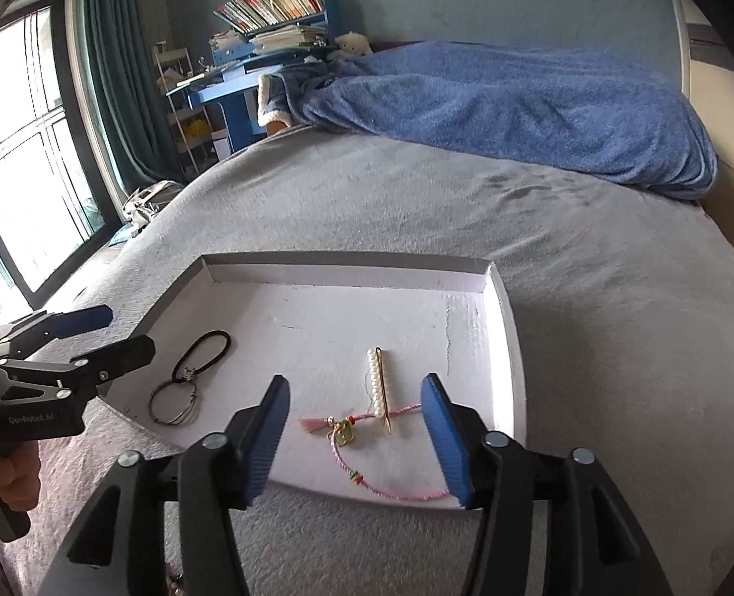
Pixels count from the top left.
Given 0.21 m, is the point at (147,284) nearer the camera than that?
no
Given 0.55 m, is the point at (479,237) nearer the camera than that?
yes
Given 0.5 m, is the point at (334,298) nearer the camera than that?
yes
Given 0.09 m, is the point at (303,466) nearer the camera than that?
no
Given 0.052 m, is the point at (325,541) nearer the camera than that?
no
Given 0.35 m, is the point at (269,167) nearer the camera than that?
no
